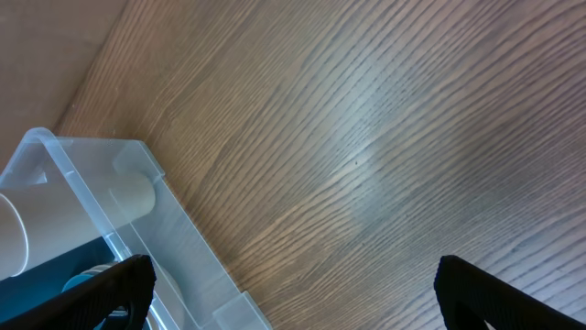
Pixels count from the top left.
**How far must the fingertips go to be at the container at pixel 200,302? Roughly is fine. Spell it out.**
Four hundred thirteen millimetres

